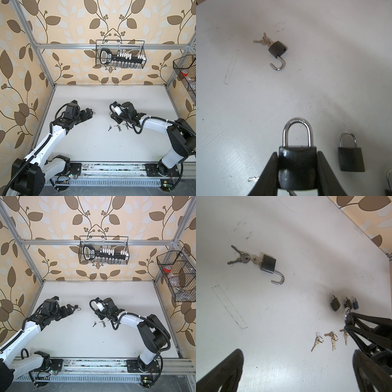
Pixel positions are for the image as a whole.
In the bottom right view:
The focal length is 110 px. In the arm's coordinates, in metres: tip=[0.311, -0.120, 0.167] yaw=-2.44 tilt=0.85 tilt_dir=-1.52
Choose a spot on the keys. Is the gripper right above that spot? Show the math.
Keys: pixel (246, 258)
Where the gripper would land: (253, 332)
Offset right in the image ≈ -0.025 m
Offset up in the image ≈ 0.141 m
Image right, in the arm's axes = (cos(yaw), sin(yaw)) = (cos(-2.44), sin(-2.44)) = (-0.764, -0.645)
Image up, in the arm's axes = (-sin(yaw), cos(yaw)) = (0.645, -0.764)
Move = offset right · image right + offset up · image up = -0.025 · (-0.764, -0.645) + 0.141 · (0.645, -0.764) = (0.110, -0.092) m
Goal = tip + move = (0.311, -0.120) + (0.110, -0.092) = (0.421, -0.212) m
Distance to move = √(0.110² + (-0.092)²) = 0.143 m
Lined up (within 0.02 m)? 0.143 ≥ 0.02, so no
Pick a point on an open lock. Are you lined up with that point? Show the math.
Open lock: pixel (268, 265)
Where the gripper would land: (253, 332)
Offset right in the image ≈ 0.019 m
Offset up in the image ≈ 0.134 m
Image right, in the arm's axes = (cos(yaw), sin(yaw)) = (cos(-2.44), sin(-2.44)) = (-0.764, -0.645)
Image up, in the arm's axes = (-sin(yaw), cos(yaw)) = (0.645, -0.764)
Move = offset right · image right + offset up · image up = 0.019 · (-0.764, -0.645) + 0.134 · (0.645, -0.764) = (0.072, -0.115) m
Goal = tip + move = (0.311, -0.120) + (0.072, -0.115) = (0.383, -0.235) m
Distance to move = √(0.072² + (-0.115)²) = 0.136 m
Lined up (within 0.02 m)? 0.136 ≥ 0.02, so no
